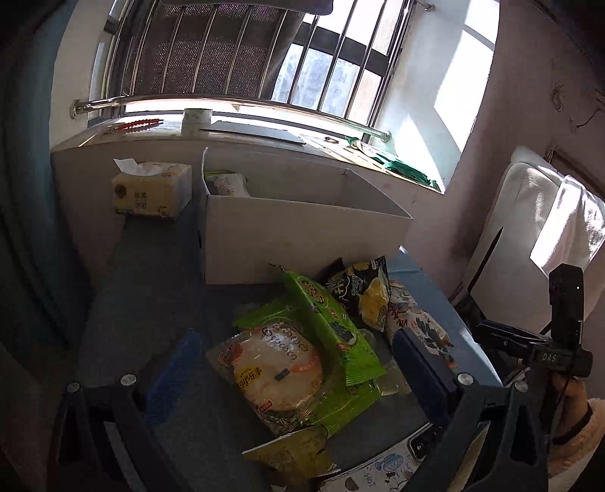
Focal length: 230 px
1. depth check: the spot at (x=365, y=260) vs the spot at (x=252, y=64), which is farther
spot at (x=252, y=64)
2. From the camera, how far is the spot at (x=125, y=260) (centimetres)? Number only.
25.9
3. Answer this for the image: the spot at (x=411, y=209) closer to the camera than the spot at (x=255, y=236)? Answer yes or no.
No.
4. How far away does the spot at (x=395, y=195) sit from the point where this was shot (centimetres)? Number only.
62.6
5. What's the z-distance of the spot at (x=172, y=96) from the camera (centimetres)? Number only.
59.5
